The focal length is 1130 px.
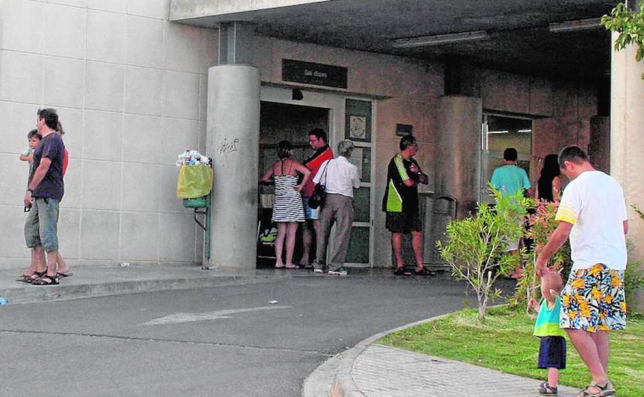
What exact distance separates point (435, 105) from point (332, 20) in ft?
15.4

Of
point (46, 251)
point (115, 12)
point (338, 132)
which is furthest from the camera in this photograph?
point (338, 132)

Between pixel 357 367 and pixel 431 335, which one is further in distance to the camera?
pixel 431 335

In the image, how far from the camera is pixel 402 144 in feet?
56.7

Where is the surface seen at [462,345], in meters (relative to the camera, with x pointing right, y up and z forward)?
(1.23, -1.28, 9.90)

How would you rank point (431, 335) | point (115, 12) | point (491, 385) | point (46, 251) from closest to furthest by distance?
1. point (491, 385)
2. point (431, 335)
3. point (46, 251)
4. point (115, 12)

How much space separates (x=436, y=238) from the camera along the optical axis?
20011mm

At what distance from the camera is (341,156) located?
674 inches

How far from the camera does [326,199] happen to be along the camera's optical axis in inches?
675

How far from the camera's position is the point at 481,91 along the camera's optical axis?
71.3 feet

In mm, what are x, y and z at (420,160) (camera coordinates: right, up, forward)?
(1819, 703, 20995)

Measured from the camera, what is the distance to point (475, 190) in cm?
2060

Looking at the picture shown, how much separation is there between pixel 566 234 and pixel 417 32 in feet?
37.1

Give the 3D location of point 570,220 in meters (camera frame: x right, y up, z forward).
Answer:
(1.61, -0.14, 7.35)

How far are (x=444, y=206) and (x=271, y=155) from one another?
3.49 metres

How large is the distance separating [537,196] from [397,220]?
7.21 feet

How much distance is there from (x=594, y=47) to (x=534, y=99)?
3.73m

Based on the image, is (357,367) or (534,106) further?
(534,106)

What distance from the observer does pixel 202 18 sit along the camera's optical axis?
17143 mm

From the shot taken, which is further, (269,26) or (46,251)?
(269,26)

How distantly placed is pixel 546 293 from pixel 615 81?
6133mm

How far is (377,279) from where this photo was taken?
54.0 ft

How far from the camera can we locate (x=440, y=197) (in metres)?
20.3
